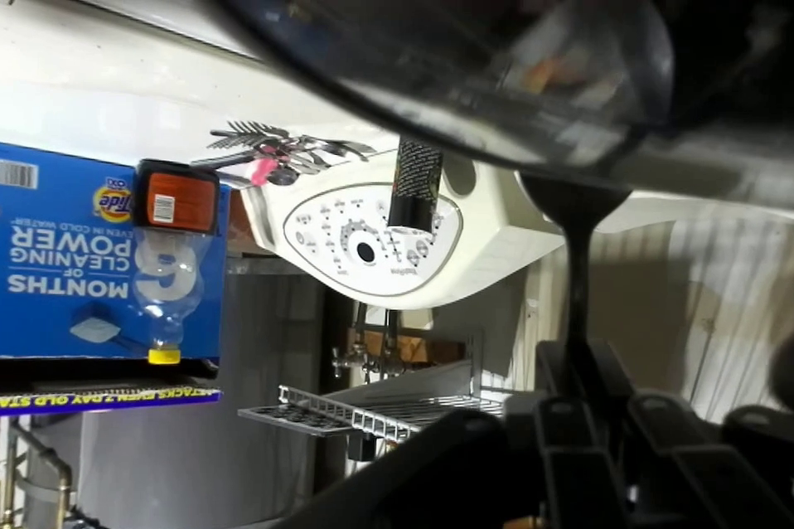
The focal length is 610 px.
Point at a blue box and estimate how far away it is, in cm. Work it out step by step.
Pixel: (42, 291)
Edges: (47, 357), (62, 154)
Size in the image = √((62 − 47)² + (357 − 154)²) = 204 px
Real size ≈ 24.3 cm
Depth = focal length × real size ÷ size in the image = 610 × 24.3 ÷ 204 = 72.7 cm
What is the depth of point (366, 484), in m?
0.101
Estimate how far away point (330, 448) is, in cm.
143.7
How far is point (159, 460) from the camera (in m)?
1.169
